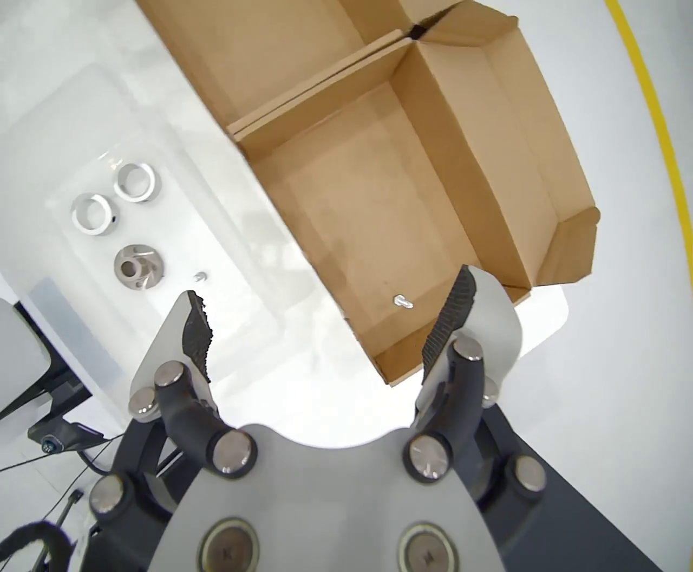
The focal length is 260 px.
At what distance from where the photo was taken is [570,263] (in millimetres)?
311

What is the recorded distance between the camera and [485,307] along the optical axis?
91 mm

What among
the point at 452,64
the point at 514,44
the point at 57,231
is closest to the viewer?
the point at 452,64

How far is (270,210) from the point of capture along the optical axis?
0.325m

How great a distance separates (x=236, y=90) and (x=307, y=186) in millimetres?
136

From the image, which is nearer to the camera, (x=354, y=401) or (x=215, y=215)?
(x=215, y=215)

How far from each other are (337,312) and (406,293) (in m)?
0.101

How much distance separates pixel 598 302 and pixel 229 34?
1.751 meters

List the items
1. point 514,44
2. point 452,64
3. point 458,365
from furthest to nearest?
point 514,44
point 452,64
point 458,365

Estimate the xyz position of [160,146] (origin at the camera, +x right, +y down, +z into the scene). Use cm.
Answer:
(-20.0, -15.6, 30.2)

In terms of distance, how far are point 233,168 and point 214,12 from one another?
183mm

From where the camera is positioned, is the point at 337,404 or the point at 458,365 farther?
the point at 337,404

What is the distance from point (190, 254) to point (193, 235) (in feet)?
0.076

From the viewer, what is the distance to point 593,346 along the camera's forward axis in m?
1.220

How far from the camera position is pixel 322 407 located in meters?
0.375

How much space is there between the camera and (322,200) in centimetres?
32.9

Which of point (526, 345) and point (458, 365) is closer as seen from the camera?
point (458, 365)

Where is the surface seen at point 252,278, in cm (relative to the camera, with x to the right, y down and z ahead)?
(-10.2, 0.1, 33.6)

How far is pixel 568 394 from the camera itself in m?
1.277

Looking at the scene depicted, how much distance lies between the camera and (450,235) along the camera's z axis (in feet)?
1.156

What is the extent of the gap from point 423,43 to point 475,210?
0.193m

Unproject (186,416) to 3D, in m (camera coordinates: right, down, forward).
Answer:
(-0.038, 0.037, 0.068)

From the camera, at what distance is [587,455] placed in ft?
4.498
